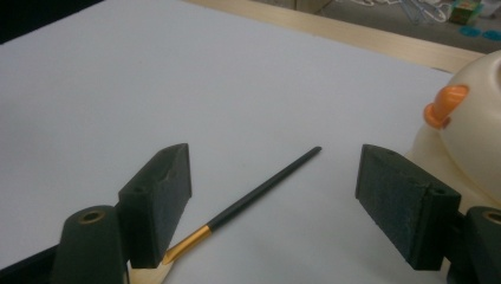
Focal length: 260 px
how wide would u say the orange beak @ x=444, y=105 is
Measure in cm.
1.0

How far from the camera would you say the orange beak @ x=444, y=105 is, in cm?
11.8

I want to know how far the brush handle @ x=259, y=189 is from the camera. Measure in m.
0.191

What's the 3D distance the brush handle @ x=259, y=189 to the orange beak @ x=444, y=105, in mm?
122

